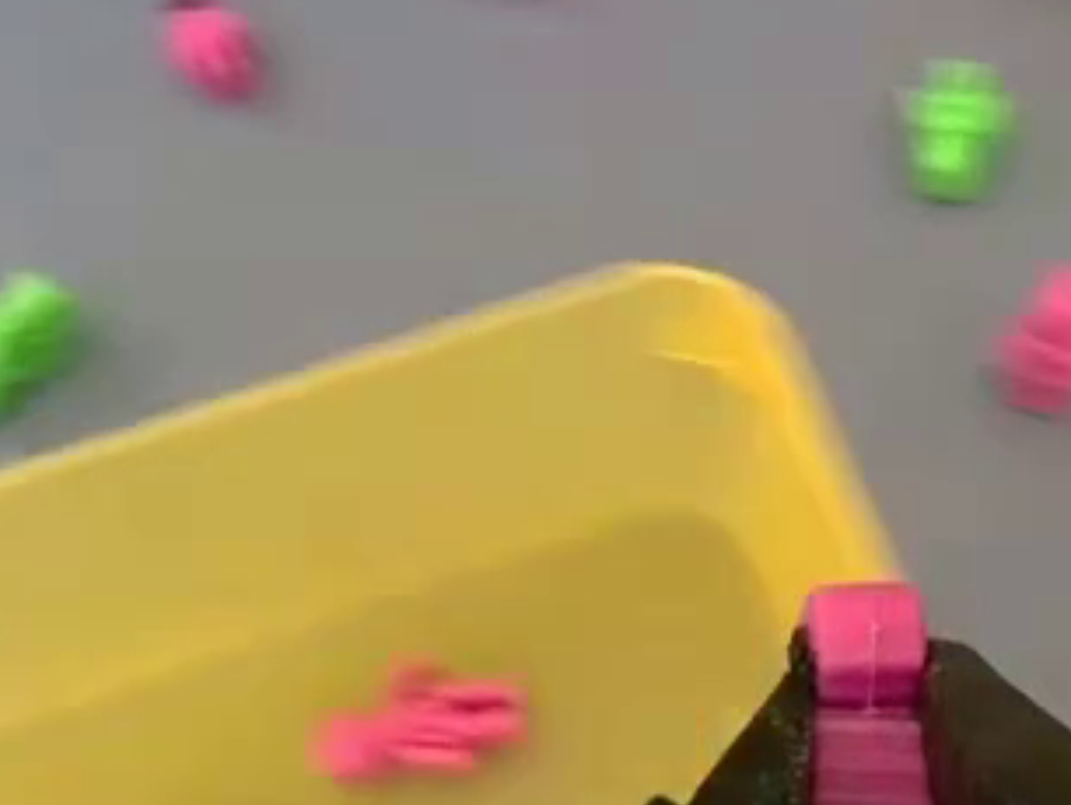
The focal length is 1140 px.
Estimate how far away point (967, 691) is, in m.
0.092
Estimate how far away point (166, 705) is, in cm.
20.9
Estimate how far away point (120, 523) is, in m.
0.172
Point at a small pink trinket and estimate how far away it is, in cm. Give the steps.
Pixel: (211, 43)
Edges: (166, 45), (257, 45)
Apparent span = 257 - 166 = 91 px
True span ≈ 2.1 cm
Distance = focal length · true span / apparent span = 1140 · 2.1 / 91 = 26.3 cm
